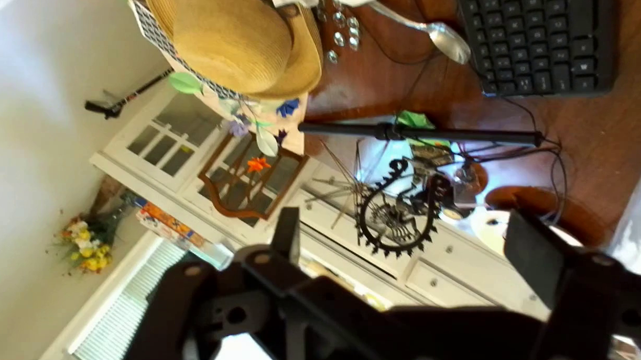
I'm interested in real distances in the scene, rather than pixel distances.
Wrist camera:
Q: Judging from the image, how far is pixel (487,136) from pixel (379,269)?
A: I'd say 1419 mm.
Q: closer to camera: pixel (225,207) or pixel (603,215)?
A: That's pixel (603,215).
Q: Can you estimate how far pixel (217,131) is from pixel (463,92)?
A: approx 1780 mm
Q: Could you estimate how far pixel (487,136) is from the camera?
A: The camera is 504 mm from pixel (487,136).
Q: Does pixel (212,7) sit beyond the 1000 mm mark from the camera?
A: No.
